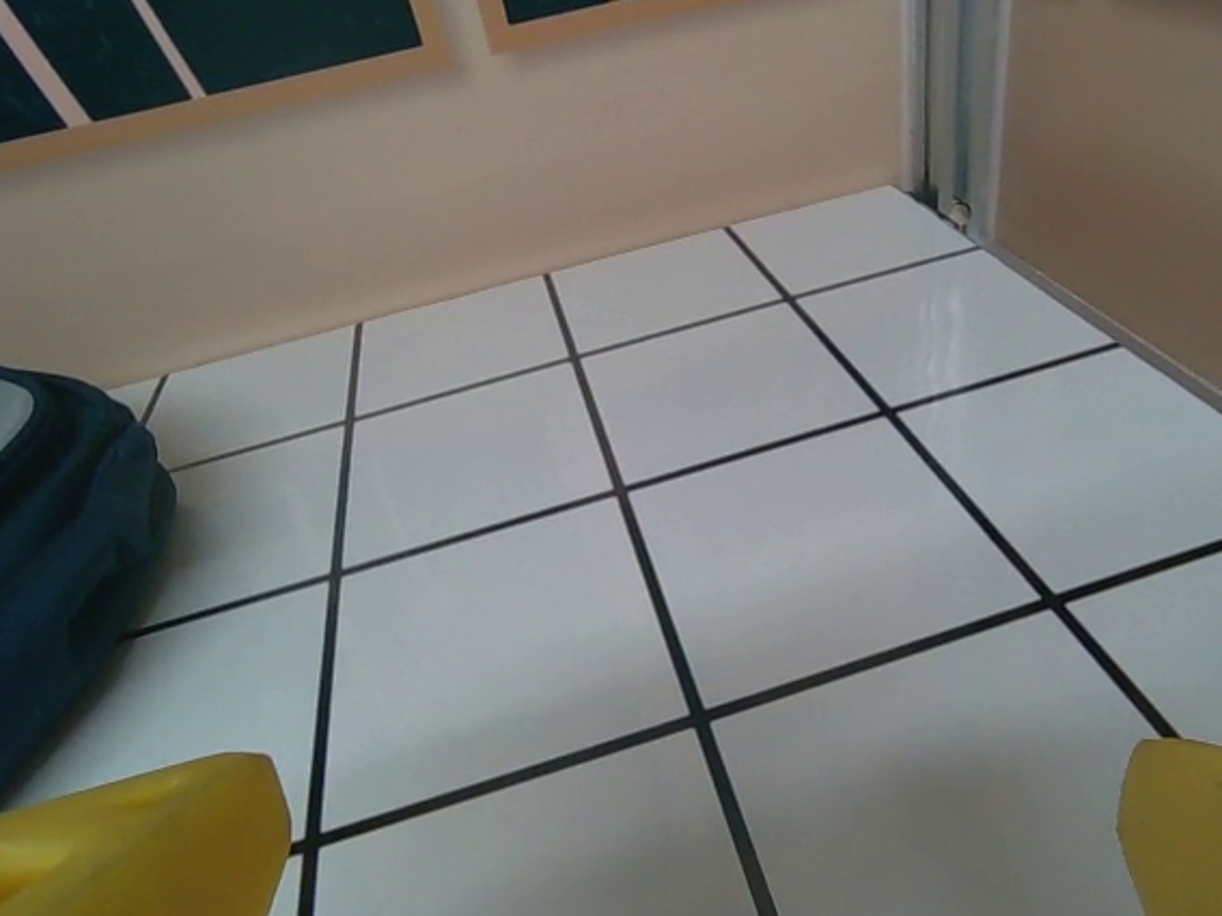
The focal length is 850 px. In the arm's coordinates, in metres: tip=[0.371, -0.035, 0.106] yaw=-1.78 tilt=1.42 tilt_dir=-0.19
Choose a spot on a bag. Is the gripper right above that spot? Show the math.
Bag: pixel (82, 498)
Going straight down, the gripper lands: below the picture
Error right in the picture ≈ -0.206 m
Error up in the picture ≈ 0.164 m
Picture right, in the arm's axes = (cos(yaw), sin(yaw)) = (cos(-1.78), sin(-1.78)) = (-0.208, -0.978)
Picture up, in the arm's axes = (-sin(yaw), cos(yaw)) = (0.978, -0.208)
Move = error right * picture right + error up * picture up = -0.206 * (-0.208, -0.978) + 0.164 * (0.978, -0.208) = (0.203, 0.167) m
New position = tip + move = (0.371, -0.035) + (0.203, 0.167) = (0.574, 0.132) m
Length of the move = sqrt(0.203^2 + 0.167^2) = 0.263 m
Lined up (within 0.02 m)? 0.263 >= 0.02, so no
